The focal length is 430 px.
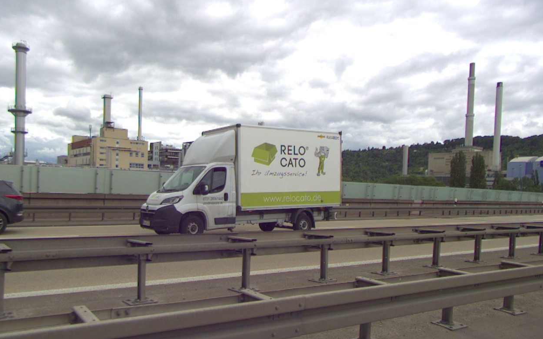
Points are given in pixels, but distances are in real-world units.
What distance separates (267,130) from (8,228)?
8466 millimetres

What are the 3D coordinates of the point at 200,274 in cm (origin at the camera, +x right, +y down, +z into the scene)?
(-104, 148, 615)

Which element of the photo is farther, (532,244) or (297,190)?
(297,190)

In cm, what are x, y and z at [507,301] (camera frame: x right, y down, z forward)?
(299, 163, 582)

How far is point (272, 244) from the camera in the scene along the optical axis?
5.71 metres

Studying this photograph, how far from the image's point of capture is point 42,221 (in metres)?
12.1

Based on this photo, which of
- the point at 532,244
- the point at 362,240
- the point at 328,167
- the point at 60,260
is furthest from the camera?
the point at 328,167

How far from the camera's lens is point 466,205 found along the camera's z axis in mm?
35911

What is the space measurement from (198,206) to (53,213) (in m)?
4.72

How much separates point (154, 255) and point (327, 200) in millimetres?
10434

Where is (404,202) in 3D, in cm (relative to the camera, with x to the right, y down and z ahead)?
(879, 214, 2988)

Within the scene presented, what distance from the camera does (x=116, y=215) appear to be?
17.6 meters

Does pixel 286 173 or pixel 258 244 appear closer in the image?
pixel 258 244

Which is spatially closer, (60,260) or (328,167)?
(60,260)

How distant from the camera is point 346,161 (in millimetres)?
15265

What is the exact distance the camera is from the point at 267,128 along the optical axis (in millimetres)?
13004

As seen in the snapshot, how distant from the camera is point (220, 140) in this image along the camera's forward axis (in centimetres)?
1411

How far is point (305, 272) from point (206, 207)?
19.5 ft

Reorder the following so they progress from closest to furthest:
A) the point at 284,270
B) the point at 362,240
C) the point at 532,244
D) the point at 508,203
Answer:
the point at 284,270, the point at 362,240, the point at 532,244, the point at 508,203

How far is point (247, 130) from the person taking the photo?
44.9 feet

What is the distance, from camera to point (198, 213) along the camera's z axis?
11.8 meters

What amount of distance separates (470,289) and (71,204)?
14.9 metres

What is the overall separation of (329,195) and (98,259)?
11.0m
